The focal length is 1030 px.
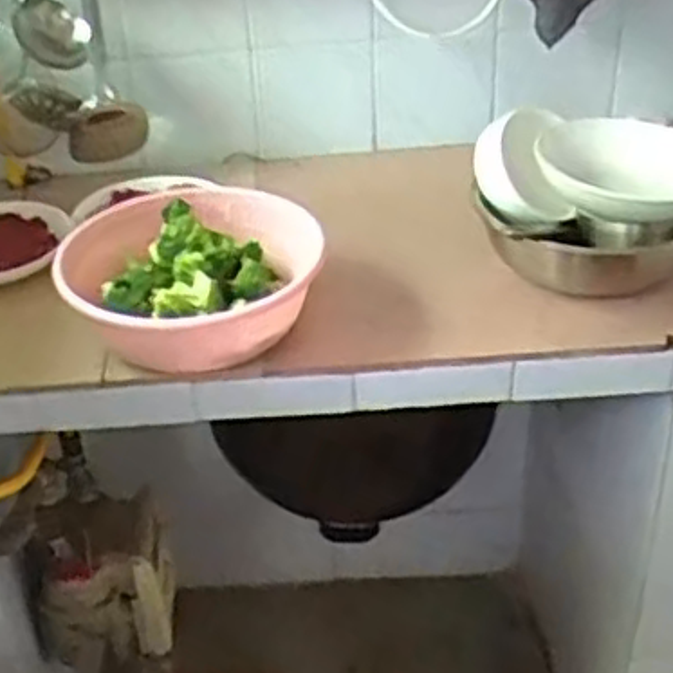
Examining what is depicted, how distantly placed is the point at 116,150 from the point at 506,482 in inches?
29.94

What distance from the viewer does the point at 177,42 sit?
47.06 inches

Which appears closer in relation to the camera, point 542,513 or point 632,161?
point 632,161

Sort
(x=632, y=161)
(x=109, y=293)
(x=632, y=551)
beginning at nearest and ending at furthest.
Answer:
(x=109, y=293) < (x=632, y=161) < (x=632, y=551)

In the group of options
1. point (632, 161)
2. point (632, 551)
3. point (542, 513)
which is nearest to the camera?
point (632, 161)

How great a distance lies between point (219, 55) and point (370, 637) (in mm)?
949

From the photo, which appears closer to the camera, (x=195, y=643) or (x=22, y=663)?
(x=22, y=663)

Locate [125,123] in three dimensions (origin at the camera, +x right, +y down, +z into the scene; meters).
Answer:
(-0.240, -0.243, 1.158)

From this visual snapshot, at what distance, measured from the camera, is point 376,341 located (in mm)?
972

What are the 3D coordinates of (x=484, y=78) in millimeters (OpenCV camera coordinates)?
(168, -295, 1194)

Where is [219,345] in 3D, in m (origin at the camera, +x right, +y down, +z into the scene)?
(-0.104, 0.008, 0.904)

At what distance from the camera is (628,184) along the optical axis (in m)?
1.06

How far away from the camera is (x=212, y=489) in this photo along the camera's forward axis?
1.56 metres

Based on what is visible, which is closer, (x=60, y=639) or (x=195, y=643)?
(x=60, y=639)

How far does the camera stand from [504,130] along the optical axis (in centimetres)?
102.2

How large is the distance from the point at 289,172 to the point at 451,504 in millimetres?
622

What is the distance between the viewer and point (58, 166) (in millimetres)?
1207

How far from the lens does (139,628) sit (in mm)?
1223

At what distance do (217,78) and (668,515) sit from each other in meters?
0.71

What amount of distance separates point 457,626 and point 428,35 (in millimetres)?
909

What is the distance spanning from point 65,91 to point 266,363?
1.385ft

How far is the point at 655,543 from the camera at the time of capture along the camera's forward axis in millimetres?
1107

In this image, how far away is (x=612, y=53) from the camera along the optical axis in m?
1.17
